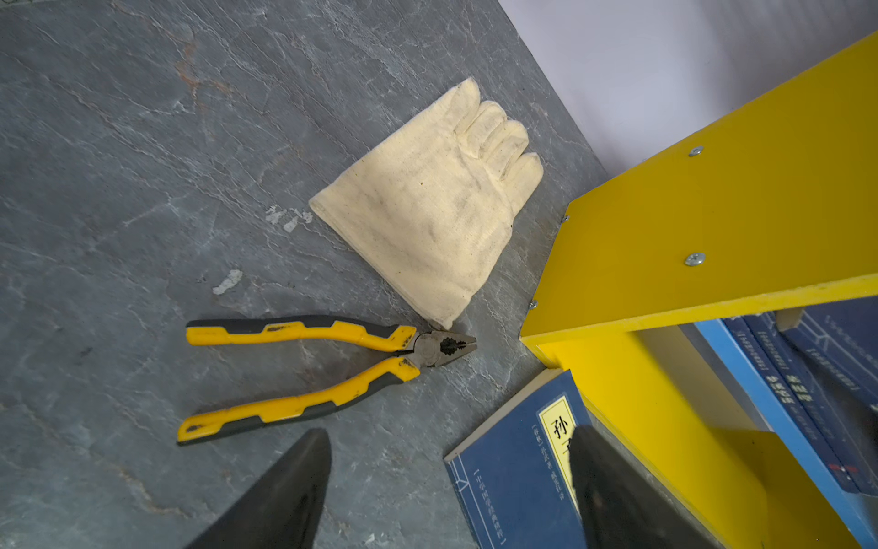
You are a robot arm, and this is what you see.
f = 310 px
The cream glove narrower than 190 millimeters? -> yes
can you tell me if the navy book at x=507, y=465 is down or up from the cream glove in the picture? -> down
